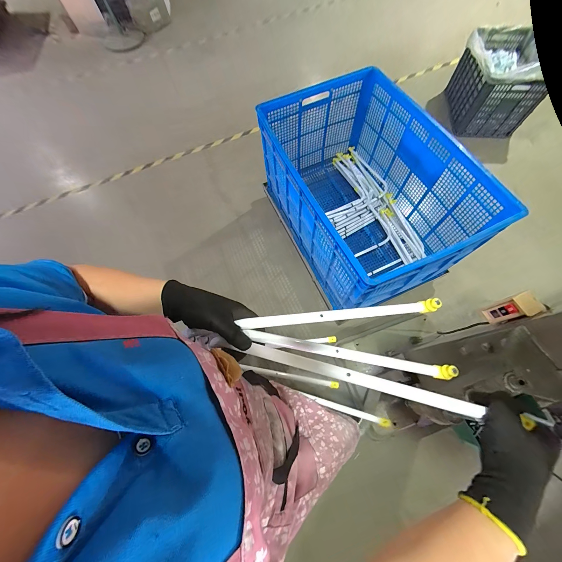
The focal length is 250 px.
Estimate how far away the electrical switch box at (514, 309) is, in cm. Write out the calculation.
Edge pixels: (482, 314), (540, 302)
Actual size ~ 13.6 cm
Size in pixels = sqrt((540 - 482)**2 + (314 - 302)**2) = 59 px
Depth = focal length * actual size / size in pixels = 250 * 13.6 / 59 = 57.6 cm
